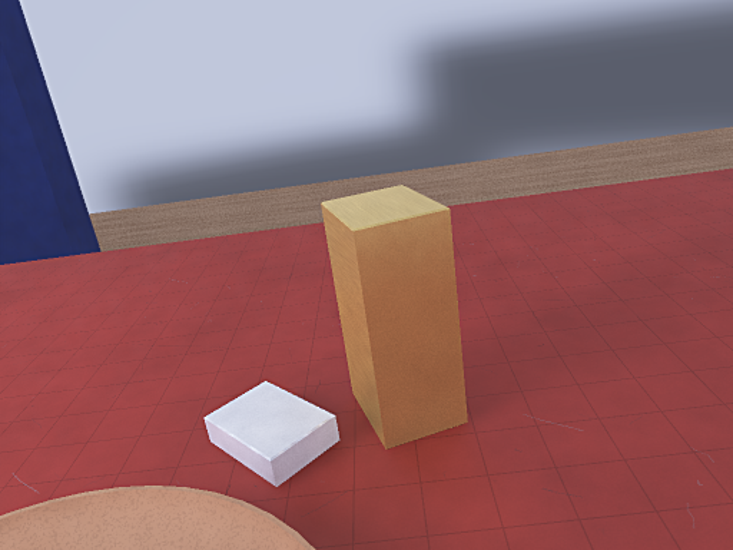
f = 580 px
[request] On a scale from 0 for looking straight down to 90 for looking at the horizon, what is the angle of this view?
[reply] 68 degrees
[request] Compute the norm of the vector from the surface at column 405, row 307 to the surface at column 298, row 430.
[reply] 7.9 cm
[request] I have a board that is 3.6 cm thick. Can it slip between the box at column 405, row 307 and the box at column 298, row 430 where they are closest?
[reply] no
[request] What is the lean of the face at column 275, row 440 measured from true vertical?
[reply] 90 degrees
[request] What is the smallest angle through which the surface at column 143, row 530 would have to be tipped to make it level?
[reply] 31 degrees
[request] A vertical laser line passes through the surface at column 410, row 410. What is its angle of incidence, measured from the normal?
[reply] 90 degrees
